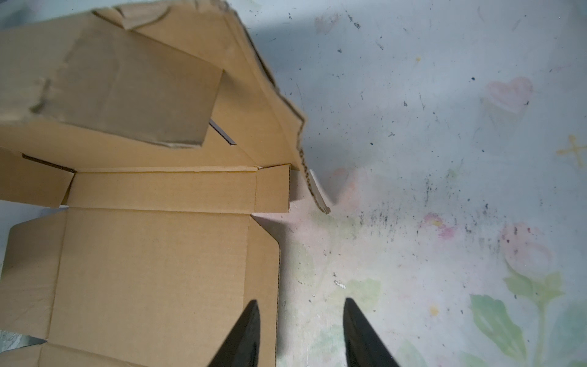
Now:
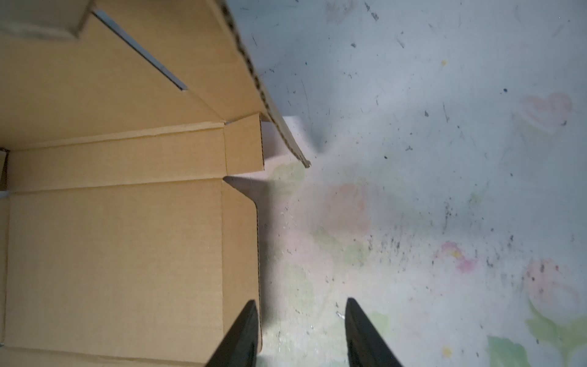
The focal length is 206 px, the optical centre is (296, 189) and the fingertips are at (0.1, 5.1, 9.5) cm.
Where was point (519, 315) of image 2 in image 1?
[497, 274]
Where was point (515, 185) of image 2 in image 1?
[487, 160]
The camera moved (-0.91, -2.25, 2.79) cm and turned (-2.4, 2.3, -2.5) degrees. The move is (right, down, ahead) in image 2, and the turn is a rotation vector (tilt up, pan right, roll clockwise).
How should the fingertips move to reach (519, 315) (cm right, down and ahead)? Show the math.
Same point in image 1: (497, 274)
Lens distortion: small
Corrected for the turn = (497, 274) rotated by (2.4, -2.3, 2.5) degrees = (475, 269)
Parallax in y = 269 − 315 = -46 px
Pixels from centre = 269 − 189 = 80 px
Depth = (focal length × move down − pixels from centre × move ahead) ÷ parallax = (206 × (-2.25) − 80 × 2.79) ÷ (-46) = (-463.5 − 223.2) ÷ (-46) = -686.7 ÷ (-46) = 14.9 cm
Right of the camera ≈ 16.2 cm
Down from the camera ≈ 8.5 cm
From the fingertips = (right, down, depth) − fingertips = (16.2, 8.5, 14.9) − (0.1, 5.1, 9.5) = (16.1, 3.4, 5.4) cm
If I closed now, would that point be between the fingertips? no
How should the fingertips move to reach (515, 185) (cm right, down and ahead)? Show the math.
Same point in image 1: (487, 160)
Lens distortion: small
Corrected for the turn = (487, 160) rotated by (2.4, -2.3, 2.5) degrees = (474, 160)
Parallax in x = 474 − 515 = -41 px
Pixels from centre = 474 − 296 = 178 px
Depth = (focal length × move right − pixels from centre × move ahead) ÷ parallax = (206 × (-0.91) − 178 × 2.79) ÷ (-41) = (-187.46 − 496.62) ÷ (-41) = -684.08 ÷ (-41) = 16.7 cm
Right of the camera = (x − centre x) × depth ÷ focal length = (515 − 296) × 16.7 ÷ 206 = 17.8 cm
Down from the camera = (y − centre y) × depth ÷ focal length = (185 − 189) × 16.7 ÷ 206 = -0.3 cm
From the fingertips = (right, down, depth) − fingertips = (17.8, -0.3, 16.7) − (0.1, 5.1, 9.5) = (17.7, -5.4, 7.2) cm
If I closed now, would that point be between the fingertips? no
